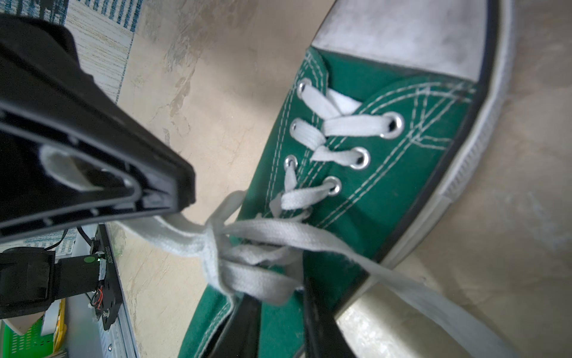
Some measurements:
Left of the end effector or right of it, where's the loose knot at (211, 244)?
Answer: left
